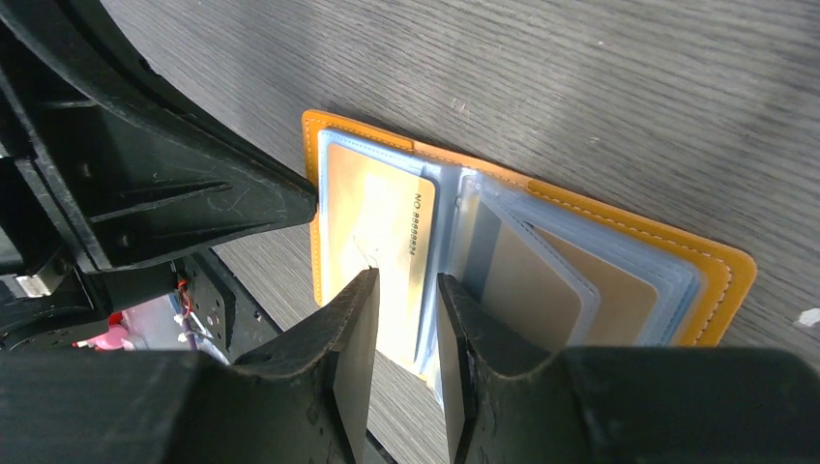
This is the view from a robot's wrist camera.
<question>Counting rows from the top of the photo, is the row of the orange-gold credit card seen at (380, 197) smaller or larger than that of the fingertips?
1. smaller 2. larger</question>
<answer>1</answer>
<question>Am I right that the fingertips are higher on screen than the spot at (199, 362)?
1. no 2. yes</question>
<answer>2</answer>
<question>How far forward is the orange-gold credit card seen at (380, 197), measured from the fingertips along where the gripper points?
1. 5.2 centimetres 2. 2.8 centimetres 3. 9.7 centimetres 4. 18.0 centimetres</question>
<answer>2</answer>
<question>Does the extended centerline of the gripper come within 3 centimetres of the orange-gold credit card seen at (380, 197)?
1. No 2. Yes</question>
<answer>2</answer>
